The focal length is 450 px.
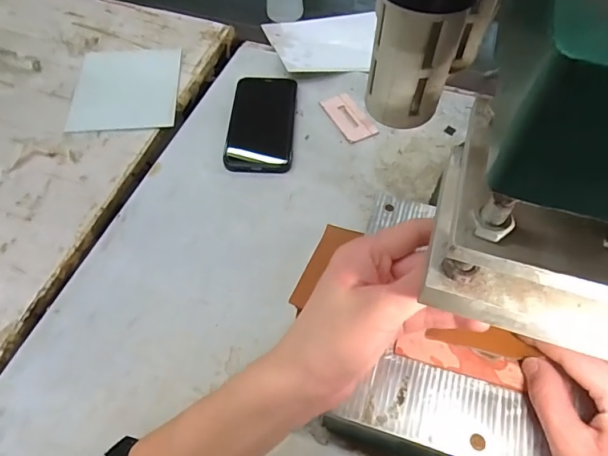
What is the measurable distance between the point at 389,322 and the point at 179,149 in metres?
0.362

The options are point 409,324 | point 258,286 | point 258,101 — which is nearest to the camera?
point 409,324

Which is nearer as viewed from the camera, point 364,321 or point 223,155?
point 364,321

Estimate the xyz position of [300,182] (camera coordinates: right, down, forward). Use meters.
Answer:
(-0.004, -0.050, 0.497)

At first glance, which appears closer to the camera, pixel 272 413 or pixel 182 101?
pixel 272 413

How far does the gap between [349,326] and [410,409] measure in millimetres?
91

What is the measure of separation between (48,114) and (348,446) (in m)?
0.493

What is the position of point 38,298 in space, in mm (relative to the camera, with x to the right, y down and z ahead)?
(-245, 66, 417)

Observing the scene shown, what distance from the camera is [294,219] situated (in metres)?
0.475

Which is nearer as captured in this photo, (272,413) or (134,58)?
(272,413)

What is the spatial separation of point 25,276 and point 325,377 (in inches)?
13.15

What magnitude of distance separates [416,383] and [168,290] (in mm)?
236

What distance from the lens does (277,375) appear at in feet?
0.820

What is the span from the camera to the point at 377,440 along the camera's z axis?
35.5 centimetres

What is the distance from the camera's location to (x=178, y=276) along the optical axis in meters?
0.425

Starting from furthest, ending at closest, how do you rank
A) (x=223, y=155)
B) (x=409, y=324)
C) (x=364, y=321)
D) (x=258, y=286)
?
(x=223, y=155)
(x=258, y=286)
(x=409, y=324)
(x=364, y=321)

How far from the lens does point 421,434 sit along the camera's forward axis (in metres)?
0.285

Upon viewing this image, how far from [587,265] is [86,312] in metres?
0.385

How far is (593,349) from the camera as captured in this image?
214mm

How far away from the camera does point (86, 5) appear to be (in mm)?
654

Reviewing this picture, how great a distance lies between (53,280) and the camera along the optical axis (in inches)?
16.80

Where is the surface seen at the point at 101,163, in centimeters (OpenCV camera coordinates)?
(-22.5, -7.2, 49.9)

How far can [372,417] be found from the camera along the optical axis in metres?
0.291
